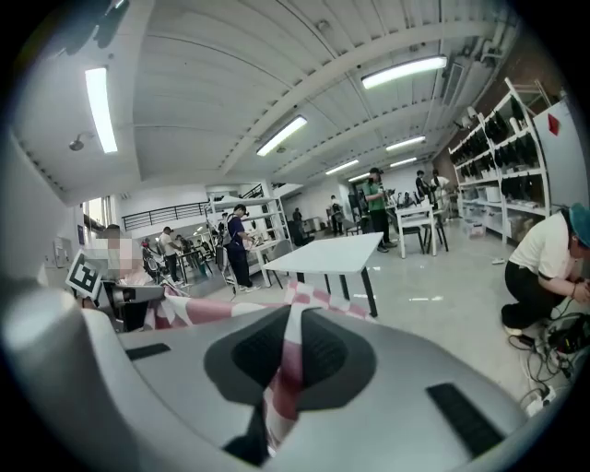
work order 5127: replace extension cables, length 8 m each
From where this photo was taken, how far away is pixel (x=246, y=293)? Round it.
2.4 m
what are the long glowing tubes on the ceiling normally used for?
they're used to light up the room.
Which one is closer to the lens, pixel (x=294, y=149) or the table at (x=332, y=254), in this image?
the table at (x=332, y=254)
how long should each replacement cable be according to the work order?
each replacement cable should be 8 m long.
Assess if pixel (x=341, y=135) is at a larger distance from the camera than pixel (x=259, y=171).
no
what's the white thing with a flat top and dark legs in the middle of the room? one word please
table
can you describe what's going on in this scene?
it's a bright indoor workshop with several people standing around tables and someone crouching by some cables on the right. tall white shelves full of dark items line the right side. a big grey piece of equipment with a checkered strip of cloth fills the foreground.
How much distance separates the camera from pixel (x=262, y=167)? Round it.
4.0 m
